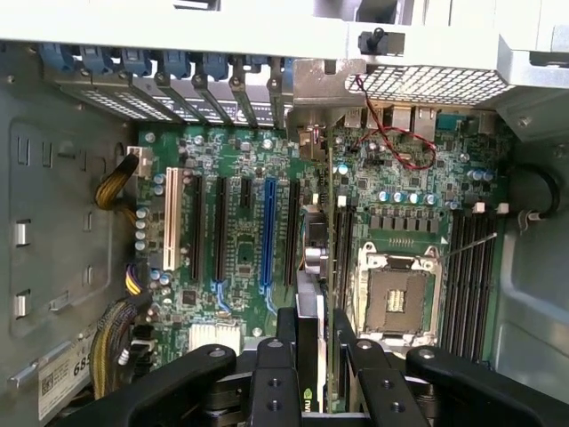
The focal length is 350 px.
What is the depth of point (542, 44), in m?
0.313
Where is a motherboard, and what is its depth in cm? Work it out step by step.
Location: (229, 197)
Edges: (135, 243), (484, 235)
Size in the image = √((484 − 135)² + (243 − 235)²) = 349 px
Physical size ≈ 30.0 cm
Depth = focal length × physical size ÷ size in the image = 350 × 30.0 ÷ 349 = 30.1 cm
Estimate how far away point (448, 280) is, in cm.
30.4
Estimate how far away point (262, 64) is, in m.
0.185
